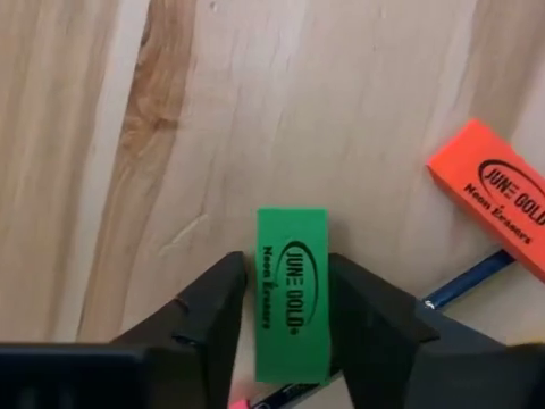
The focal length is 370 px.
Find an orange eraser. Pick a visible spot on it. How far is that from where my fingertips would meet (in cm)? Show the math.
Where the fingertips would meet: at (288, 271), depth ≈ 11.0 cm
Orange eraser: at (512, 205), depth ≈ 10.4 cm
Ahead = object depth - fingertip depth = 10.4 - 11.0 = -0.6 cm
Right of the fingertips ≈ 6.4 cm
Down from the fingertips ≈ -2.0 cm
Distance = √(ahead² + right² + down²) = √((-0.6)² + 6.4² + (-2.0)²) = 6.7 cm
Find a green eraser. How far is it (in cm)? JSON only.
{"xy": [291, 292], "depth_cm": 9.6}
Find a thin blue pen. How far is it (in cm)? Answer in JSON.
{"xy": [503, 264], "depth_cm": 11.1}
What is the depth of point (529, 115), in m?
0.118
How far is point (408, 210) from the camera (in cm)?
11.7
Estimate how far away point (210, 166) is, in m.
0.112
